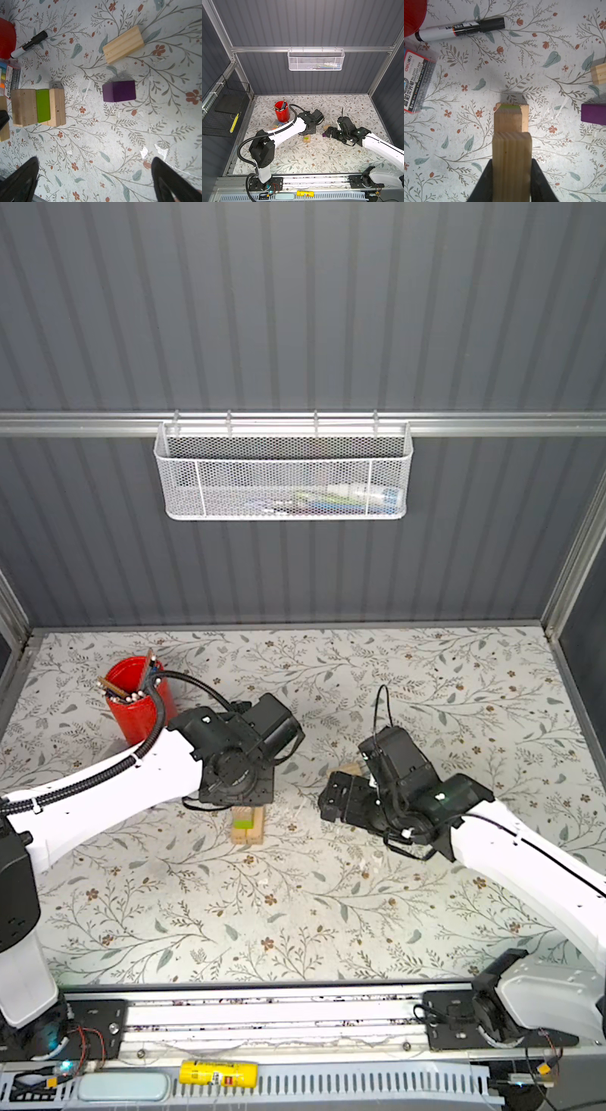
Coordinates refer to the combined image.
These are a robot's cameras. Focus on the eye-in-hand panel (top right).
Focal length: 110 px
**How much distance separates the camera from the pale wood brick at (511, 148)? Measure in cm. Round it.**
Roughly 8 cm from the viewpoint.

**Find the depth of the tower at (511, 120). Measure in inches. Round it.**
Looks like 5 in.

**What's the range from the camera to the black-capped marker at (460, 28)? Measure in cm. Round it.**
About 18 cm.

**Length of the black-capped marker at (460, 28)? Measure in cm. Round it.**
About 14 cm.

